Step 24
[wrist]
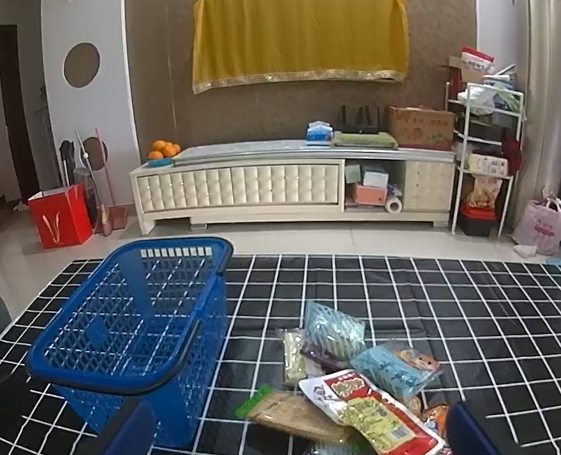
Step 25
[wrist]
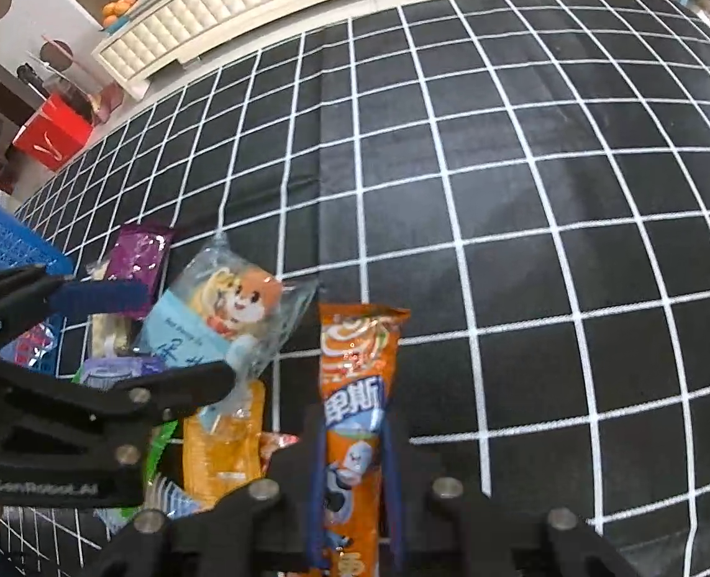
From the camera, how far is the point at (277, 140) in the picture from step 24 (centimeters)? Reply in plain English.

It's roughly 204.2 centimeters from the lens.

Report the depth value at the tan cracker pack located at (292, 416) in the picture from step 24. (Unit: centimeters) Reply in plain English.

Looks like 31.5 centimeters.

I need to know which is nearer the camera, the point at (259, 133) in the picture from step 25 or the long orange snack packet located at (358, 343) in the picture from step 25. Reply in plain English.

The nearer one is the long orange snack packet located at (358, 343) in the picture from step 25.

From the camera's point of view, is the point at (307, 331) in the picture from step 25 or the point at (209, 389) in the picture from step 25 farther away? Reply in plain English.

The farther one is the point at (307, 331) in the picture from step 25.

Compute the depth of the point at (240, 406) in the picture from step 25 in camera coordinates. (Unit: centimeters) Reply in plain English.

18.6 centimeters, roughly.

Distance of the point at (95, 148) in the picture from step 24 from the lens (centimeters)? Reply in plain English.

212.5 centimeters.

